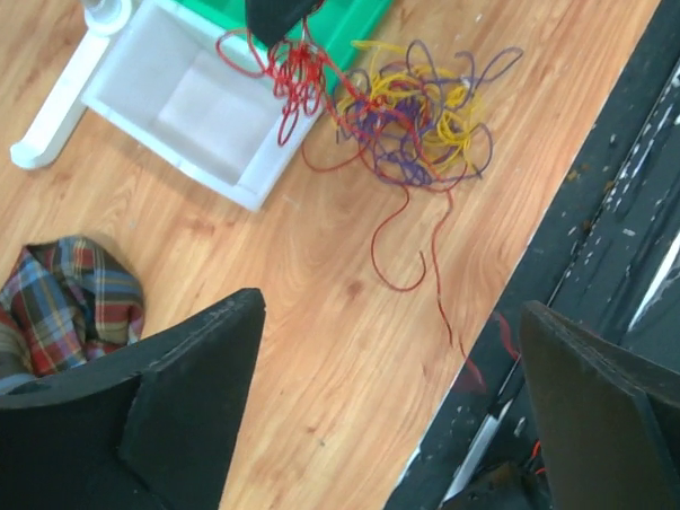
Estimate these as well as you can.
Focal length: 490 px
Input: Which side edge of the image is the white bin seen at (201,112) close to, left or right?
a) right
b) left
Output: b
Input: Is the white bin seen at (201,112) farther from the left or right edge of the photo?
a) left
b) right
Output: b
